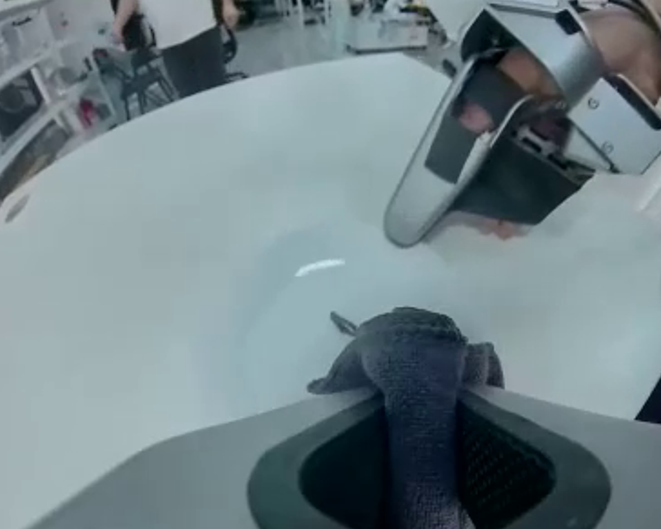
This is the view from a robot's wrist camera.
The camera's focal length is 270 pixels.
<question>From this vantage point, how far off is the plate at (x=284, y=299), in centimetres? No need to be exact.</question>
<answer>18 cm.</answer>
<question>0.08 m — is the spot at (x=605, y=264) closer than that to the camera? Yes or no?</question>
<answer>No.</answer>
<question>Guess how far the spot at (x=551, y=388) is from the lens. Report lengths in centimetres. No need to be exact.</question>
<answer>12 cm.</answer>
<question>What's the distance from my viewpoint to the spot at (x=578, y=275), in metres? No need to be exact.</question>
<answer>0.15 m.</answer>
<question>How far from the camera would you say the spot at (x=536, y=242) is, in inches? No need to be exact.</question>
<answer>7 in.</answer>
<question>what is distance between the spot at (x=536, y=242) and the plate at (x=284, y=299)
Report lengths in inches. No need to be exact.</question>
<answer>8 in.</answer>
